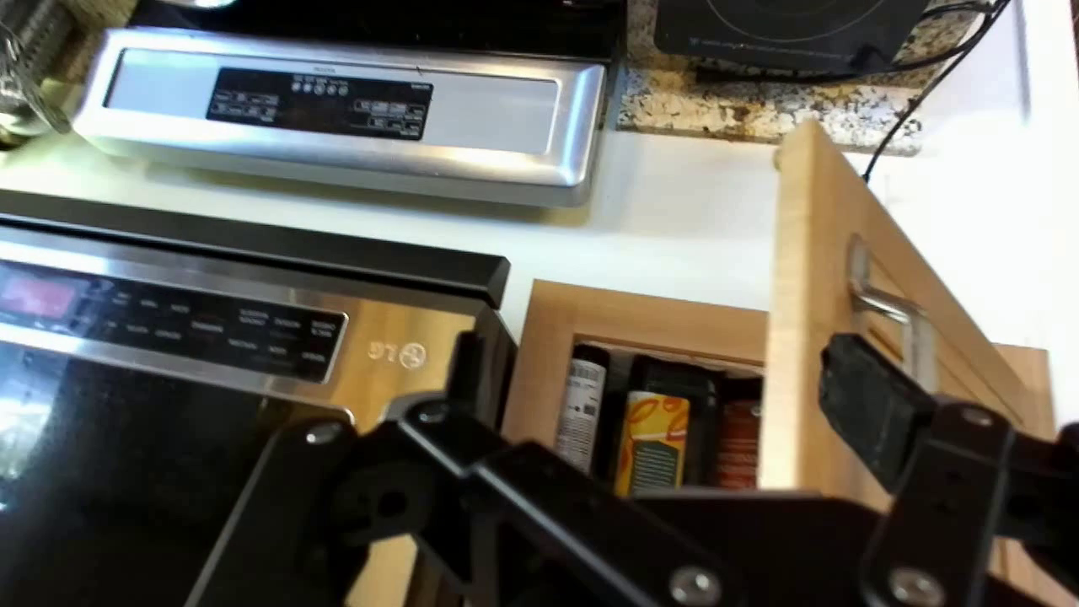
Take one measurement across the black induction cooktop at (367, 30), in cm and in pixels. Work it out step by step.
Real size ≈ 60.9 cm
Edge pixels: (211, 30), (622, 30)
Size in pixels = 622 - 211 = 411 px
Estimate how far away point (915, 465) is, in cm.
9.5
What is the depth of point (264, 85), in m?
0.857
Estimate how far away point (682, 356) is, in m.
0.492
